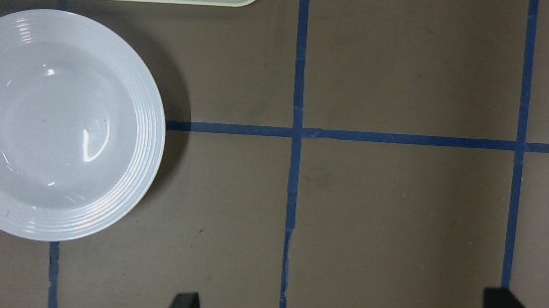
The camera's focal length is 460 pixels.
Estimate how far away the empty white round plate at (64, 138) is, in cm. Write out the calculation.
Actual size ~ 22.2 cm
Edges: (75, 14), (75, 238)
Size in pixels = 238 - 14 = 224 px
Distance from the camera = focal length * actual size / size in pixels = 460 * 22.2 / 224 = 45.6 cm
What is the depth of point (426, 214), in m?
0.495
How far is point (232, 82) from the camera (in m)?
0.477
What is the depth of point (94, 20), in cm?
46.6
